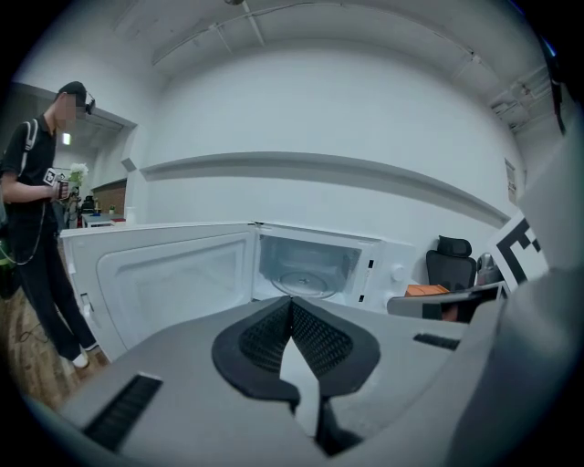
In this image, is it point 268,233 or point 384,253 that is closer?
point 384,253

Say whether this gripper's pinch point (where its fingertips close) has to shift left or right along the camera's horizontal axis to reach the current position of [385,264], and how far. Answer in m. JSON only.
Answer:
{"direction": "right", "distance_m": 0.219}

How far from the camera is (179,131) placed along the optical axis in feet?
3.46

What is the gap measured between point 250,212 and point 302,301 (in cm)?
111.2

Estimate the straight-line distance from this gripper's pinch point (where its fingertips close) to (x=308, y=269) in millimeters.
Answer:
525

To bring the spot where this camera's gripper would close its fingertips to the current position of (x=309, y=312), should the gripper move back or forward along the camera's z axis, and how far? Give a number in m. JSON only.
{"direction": "back", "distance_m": 0.025}

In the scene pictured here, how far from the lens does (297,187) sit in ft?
3.44

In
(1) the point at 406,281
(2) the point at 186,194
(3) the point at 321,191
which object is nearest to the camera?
(1) the point at 406,281

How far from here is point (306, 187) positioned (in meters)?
1.04

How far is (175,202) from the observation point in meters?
1.29

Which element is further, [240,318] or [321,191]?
[321,191]

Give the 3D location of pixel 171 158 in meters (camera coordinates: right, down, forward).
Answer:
(-1.293, -0.795, 1.093)

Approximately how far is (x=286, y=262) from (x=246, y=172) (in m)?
0.88

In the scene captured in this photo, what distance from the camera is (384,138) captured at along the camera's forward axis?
76.4 cm

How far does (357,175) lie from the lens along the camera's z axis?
96.7cm

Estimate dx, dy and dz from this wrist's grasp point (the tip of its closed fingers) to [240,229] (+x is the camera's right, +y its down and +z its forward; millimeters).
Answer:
(-122, -60, 187)

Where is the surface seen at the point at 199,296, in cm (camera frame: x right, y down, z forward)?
(-16.8, 11.8, 21.0)

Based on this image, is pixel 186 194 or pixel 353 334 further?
pixel 186 194

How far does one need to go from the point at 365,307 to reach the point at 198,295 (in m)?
0.40

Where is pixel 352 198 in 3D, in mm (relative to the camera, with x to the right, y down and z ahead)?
(465, -258, 987)

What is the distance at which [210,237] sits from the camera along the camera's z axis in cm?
21.7

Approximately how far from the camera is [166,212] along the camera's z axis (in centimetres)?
133.0

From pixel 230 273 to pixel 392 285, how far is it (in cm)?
39.7

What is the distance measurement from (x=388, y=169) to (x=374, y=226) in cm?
44.6

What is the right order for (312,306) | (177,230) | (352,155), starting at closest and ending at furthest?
(312,306)
(177,230)
(352,155)

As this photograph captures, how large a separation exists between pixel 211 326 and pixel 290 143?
1.06 meters

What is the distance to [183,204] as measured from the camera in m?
1.27
